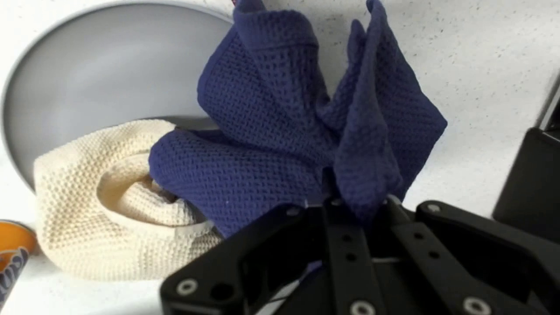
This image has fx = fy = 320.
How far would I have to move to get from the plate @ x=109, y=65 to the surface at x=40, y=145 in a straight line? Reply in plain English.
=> Straight line: 3.9 inches.
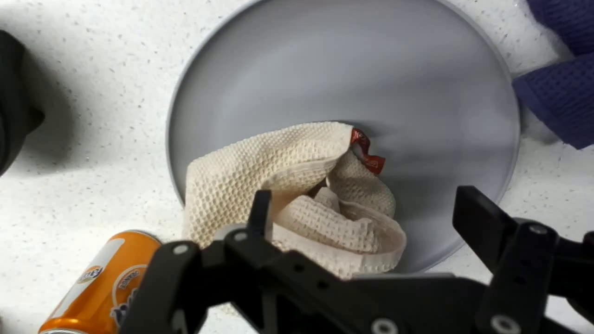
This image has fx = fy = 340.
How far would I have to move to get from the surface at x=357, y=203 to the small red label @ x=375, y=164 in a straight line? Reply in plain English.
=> Straight line: 1.5 inches.
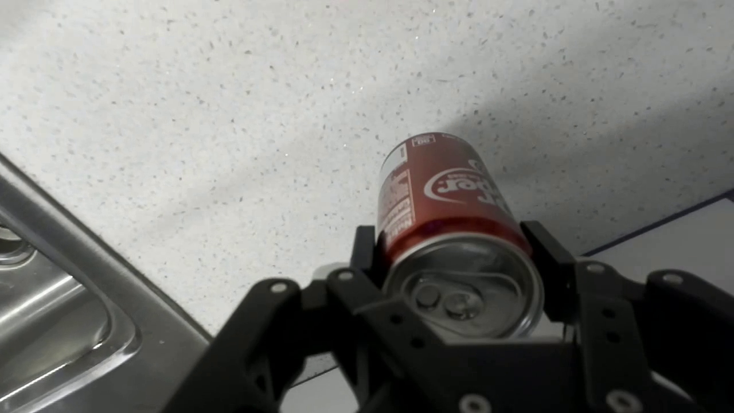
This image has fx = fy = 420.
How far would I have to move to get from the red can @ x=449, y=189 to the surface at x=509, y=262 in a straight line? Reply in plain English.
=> Straight line: 1.3 inches.
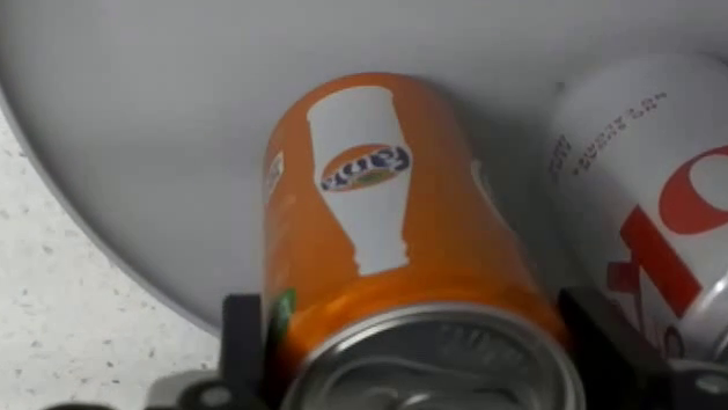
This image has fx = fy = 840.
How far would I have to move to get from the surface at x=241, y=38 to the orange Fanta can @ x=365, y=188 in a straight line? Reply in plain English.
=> Straight line: 3.0 inches.
